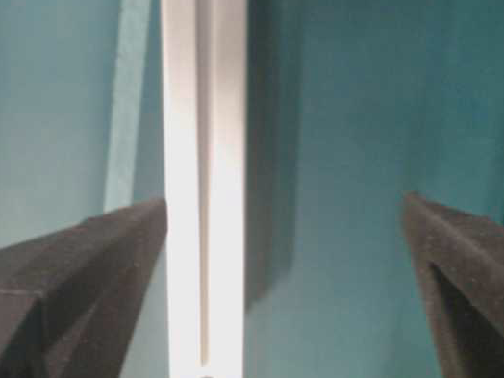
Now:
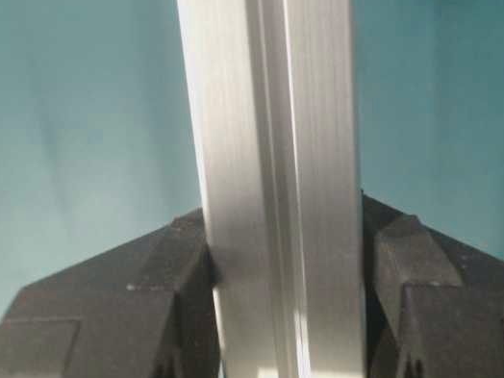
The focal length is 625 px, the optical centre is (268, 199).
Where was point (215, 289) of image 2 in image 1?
moved
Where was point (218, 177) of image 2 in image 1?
moved
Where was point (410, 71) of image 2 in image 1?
[311, 190]
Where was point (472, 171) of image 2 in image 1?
[359, 326]
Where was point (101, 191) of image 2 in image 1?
out of view
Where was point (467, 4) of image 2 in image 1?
[398, 127]
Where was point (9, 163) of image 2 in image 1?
out of view
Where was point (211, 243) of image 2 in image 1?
moved
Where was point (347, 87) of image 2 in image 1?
moved
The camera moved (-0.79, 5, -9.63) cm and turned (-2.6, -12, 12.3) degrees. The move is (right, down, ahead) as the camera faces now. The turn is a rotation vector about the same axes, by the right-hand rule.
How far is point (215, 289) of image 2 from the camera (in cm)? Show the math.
In image 1: it moved, so can't triangulate
Depth by eye ≈ 12.1 cm
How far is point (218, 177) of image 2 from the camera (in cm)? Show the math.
In image 1: it moved, so can't triangulate
Depth by eye ≈ 11.6 cm
